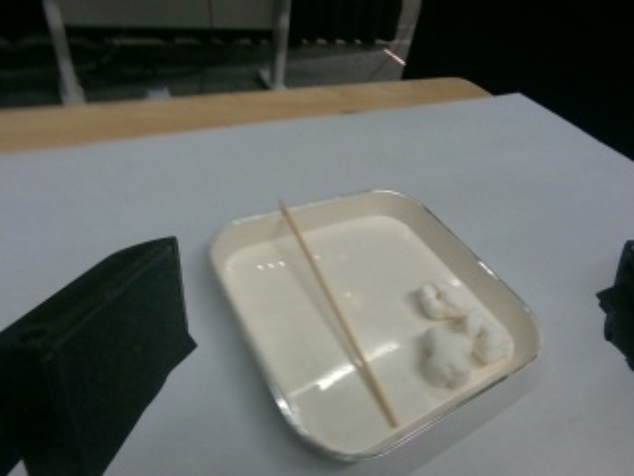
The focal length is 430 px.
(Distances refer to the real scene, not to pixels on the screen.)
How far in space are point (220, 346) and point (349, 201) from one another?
0.418 feet

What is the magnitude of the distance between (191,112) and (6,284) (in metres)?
0.238

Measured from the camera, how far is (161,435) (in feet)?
0.592

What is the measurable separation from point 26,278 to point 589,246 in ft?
1.224

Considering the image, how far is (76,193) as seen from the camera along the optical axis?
0.279 metres

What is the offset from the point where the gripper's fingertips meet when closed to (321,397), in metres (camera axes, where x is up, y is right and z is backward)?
(-0.068, -0.018, -0.088)

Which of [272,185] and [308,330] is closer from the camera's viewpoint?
[308,330]

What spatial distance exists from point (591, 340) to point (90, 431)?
0.276 metres

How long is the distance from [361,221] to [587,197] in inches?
9.26

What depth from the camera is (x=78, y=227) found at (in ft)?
0.845

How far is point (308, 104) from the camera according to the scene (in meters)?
0.462

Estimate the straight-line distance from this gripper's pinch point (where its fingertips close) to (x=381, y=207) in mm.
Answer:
193

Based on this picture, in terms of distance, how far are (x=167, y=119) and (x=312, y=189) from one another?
0.163 m

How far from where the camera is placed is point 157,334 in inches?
3.26

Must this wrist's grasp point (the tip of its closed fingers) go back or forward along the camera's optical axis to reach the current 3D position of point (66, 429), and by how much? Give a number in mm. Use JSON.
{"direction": "back", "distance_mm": 49}

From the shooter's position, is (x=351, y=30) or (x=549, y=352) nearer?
(x=549, y=352)

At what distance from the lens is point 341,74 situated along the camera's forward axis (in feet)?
6.820

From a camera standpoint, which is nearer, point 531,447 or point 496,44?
point 531,447

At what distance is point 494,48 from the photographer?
39.31 inches

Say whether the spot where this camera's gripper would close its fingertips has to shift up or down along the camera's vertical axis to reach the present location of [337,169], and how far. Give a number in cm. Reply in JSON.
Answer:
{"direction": "up", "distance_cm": 6.1}

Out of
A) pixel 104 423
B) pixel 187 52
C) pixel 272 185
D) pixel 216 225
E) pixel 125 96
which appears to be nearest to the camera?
pixel 104 423

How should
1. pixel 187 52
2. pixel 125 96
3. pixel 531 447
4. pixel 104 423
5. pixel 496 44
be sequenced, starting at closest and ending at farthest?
pixel 104 423
pixel 531 447
pixel 496 44
pixel 125 96
pixel 187 52

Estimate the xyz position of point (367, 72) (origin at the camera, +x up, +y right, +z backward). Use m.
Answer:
(0.837, 0.258, -2.151)

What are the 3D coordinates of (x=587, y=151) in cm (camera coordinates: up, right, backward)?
(9.6, 29.9, -44.9)

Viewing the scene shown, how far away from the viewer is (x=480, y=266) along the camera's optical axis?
256 mm

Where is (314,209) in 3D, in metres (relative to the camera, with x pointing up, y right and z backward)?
(0.018, -0.001, -0.276)

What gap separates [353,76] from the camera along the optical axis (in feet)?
6.855
